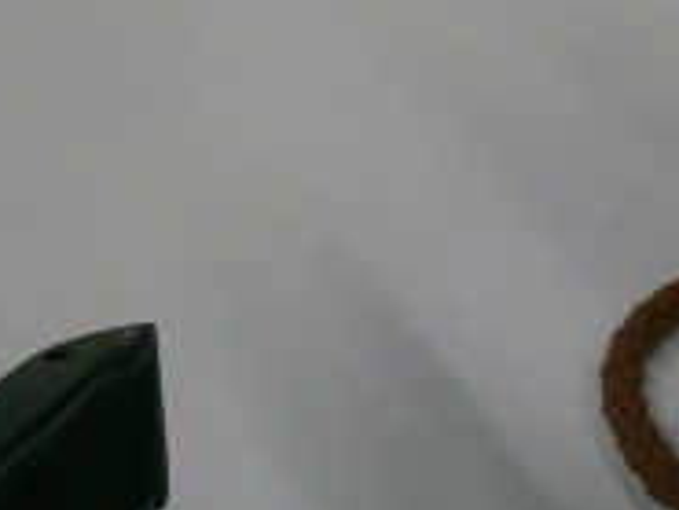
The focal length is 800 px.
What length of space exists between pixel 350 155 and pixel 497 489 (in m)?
0.08

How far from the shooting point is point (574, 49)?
0.17m

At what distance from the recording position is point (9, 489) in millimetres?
65

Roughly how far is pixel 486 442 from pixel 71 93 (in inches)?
5.31

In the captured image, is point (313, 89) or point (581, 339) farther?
point (313, 89)

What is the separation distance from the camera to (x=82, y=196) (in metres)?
0.20

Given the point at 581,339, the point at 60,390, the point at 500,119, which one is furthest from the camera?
the point at 500,119

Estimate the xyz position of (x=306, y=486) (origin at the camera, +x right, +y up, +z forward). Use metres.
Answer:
(-0.006, -0.044, 0.154)

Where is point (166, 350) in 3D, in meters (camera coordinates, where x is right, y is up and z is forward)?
(-0.035, -0.020, 0.174)

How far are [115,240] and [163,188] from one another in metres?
0.02

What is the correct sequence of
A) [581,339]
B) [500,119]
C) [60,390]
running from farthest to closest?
[500,119] > [581,339] > [60,390]

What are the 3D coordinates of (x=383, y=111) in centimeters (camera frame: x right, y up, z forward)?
(1.1, 3.2, 18.1)

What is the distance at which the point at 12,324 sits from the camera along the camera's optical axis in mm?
188

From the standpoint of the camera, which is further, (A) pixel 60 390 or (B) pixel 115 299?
(B) pixel 115 299

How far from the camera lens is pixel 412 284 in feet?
0.54

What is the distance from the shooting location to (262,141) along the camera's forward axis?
18.8cm

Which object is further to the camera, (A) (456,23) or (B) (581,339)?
(A) (456,23)

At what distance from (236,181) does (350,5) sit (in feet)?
0.17

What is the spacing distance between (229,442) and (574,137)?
94 millimetres

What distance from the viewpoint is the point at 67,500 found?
0.07 m

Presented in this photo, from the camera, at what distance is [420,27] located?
0.19 m

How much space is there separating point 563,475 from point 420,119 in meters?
0.08

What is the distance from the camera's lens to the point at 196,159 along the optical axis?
0.19 metres
